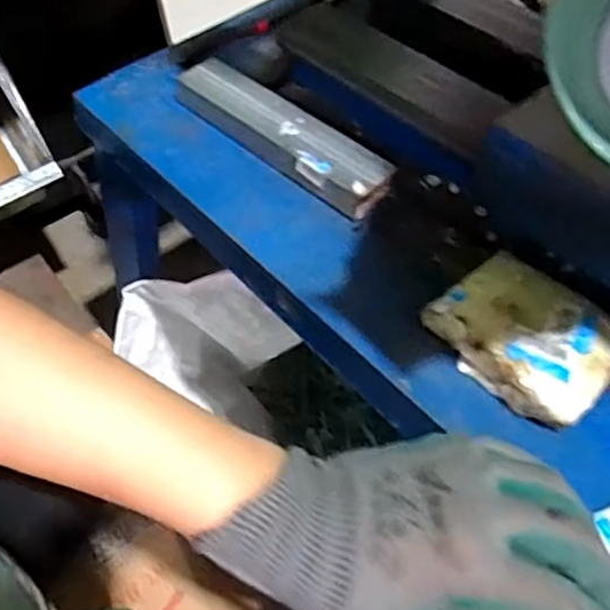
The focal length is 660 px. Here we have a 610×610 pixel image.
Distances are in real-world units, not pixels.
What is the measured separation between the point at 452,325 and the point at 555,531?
0.513ft

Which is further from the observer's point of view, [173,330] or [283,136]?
[173,330]

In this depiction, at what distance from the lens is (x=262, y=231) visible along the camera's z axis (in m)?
0.510

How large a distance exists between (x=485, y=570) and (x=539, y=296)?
21.6 cm

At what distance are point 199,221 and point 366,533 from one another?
0.297 metres

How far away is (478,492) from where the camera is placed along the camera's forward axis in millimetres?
322

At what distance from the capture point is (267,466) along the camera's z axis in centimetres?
32.9

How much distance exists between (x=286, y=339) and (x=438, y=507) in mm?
559

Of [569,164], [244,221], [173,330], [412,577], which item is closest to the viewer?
[412,577]

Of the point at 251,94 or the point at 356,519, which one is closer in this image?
the point at 356,519

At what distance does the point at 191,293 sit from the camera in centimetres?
74.6

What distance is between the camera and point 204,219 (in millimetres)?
525

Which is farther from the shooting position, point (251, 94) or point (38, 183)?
point (38, 183)

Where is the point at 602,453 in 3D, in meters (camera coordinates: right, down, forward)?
(0.164, 0.081, 0.447)

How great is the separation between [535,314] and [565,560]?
0.176m

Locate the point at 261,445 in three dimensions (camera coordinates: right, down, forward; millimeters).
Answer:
(-24, 66, 336)

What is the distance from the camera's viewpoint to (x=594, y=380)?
44.2cm

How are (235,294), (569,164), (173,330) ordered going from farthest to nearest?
(173,330)
(235,294)
(569,164)

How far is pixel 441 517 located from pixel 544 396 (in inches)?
5.96

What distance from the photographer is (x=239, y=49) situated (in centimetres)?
64.3

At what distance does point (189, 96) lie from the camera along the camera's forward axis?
0.556m

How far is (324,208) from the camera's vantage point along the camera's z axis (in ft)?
1.729

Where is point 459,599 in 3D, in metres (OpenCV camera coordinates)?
(0.056, 0.112, 0.300)
